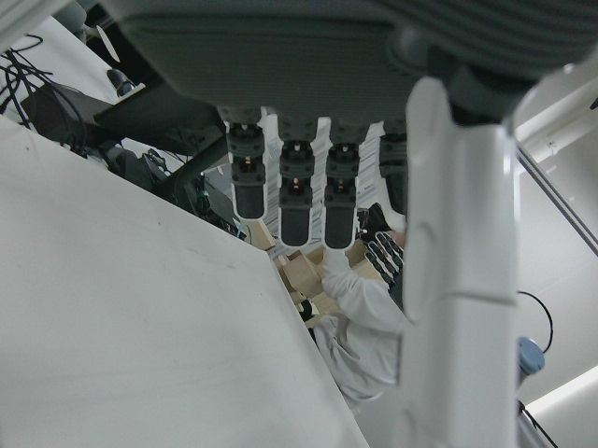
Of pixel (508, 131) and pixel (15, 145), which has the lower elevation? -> pixel (15, 145)
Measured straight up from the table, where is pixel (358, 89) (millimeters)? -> ~344 millimetres
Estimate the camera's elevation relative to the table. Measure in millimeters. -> ~329 millimetres
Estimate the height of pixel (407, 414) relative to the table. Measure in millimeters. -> ~320 millimetres
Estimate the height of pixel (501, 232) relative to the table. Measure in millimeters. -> ~348 millimetres
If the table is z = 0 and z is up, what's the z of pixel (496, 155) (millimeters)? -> ~354 millimetres
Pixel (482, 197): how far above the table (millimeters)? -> ~348 millimetres
